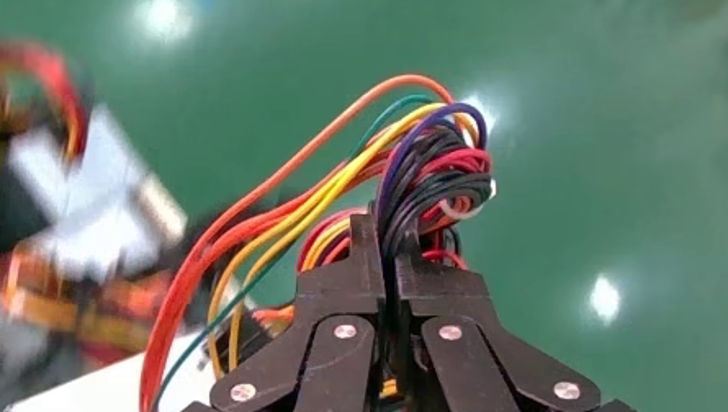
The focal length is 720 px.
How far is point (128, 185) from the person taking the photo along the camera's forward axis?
527 millimetres

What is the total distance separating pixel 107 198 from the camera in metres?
0.511

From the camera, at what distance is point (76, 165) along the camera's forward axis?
0.505m

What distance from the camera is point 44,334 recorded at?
45.2 cm

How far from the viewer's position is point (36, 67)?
20.04 inches

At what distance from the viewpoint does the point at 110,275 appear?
1.588 feet

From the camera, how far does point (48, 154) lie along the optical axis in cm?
49.6
